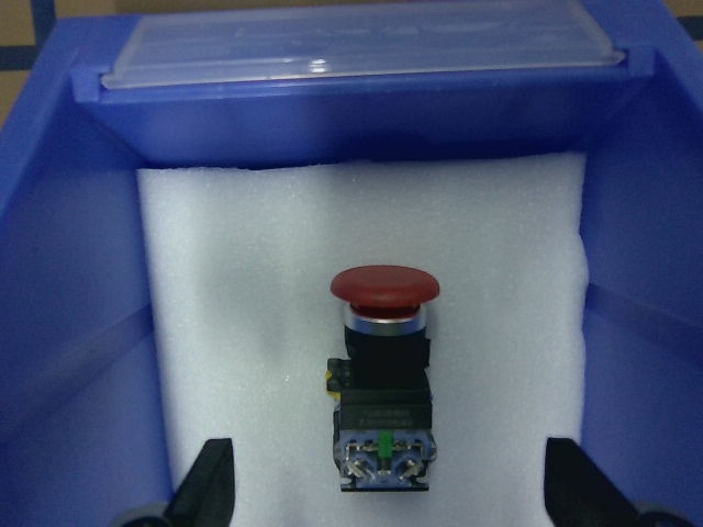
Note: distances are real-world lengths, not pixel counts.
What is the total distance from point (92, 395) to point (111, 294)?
0.110 ft

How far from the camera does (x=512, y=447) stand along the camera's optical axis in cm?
21.6

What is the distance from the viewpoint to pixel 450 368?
21.0 cm

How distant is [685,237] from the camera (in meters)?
0.14

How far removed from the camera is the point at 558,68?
6.04 inches

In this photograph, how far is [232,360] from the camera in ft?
0.68

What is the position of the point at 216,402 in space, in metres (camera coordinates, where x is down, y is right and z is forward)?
(0.056, -0.056, 0.209)

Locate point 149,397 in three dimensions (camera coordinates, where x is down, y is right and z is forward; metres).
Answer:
(0.051, -0.079, 0.198)

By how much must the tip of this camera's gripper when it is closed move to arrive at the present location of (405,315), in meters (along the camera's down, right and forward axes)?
(-0.040, 0.005, 0.013)

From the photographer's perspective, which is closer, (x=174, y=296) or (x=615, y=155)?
(x=615, y=155)

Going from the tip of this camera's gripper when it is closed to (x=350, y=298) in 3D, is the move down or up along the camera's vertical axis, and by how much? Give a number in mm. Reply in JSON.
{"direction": "up", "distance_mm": 46}

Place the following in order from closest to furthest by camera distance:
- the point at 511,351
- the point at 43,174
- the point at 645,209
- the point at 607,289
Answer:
the point at 43,174 < the point at 645,209 < the point at 607,289 < the point at 511,351

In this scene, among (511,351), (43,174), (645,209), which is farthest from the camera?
(511,351)

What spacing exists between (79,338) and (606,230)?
180 mm

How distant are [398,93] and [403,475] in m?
0.13

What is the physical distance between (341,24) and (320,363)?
127 mm

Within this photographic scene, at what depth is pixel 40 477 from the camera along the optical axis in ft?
0.43

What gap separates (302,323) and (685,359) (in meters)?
0.13

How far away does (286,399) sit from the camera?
0.689 ft

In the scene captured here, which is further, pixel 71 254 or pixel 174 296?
pixel 174 296

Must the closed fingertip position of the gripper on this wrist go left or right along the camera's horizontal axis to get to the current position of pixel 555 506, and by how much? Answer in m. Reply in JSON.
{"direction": "right", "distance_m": 0.042}

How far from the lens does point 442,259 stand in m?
0.20

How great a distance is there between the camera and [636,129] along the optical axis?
0.536 ft

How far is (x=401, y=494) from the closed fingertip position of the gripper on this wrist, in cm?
7.2

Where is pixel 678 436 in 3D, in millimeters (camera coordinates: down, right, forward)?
(52, 98, 153)

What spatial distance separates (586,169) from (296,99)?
11.5cm
